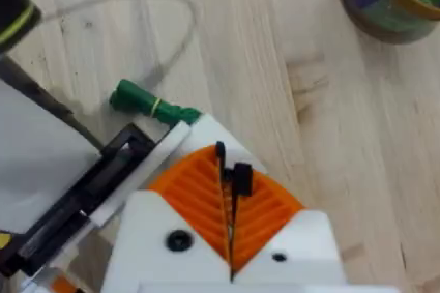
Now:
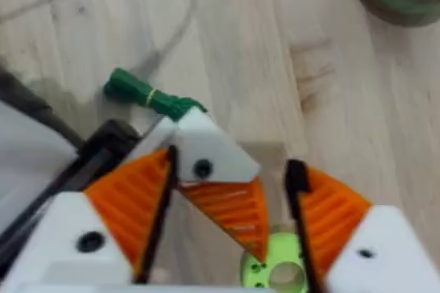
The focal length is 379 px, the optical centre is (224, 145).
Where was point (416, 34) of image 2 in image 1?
[402, 51]
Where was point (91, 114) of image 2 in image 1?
[99, 122]
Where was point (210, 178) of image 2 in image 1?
moved
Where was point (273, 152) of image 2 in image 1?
[273, 162]
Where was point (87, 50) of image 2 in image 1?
[94, 62]
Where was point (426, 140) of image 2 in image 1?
[414, 150]
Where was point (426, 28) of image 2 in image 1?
[411, 45]
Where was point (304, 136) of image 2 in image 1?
[300, 145]
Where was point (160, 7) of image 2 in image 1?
[164, 23]
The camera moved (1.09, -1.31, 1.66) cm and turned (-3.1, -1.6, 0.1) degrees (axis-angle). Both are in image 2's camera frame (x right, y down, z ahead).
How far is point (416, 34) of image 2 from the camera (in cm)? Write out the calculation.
Match in image 1: (402, 51)
Lens distortion: small
Without the rotation = (402, 51) rotated by (3.1, 1.6, -0.1) degrees = (418, 27)
Disparity in y = 27 − 34 = -7 px, too small to triangulate
Depth ≈ 41.6 cm
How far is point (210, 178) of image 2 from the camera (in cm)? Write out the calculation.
Match in image 1: it moved, so can't triangulate
Depth ≈ 20.7 cm
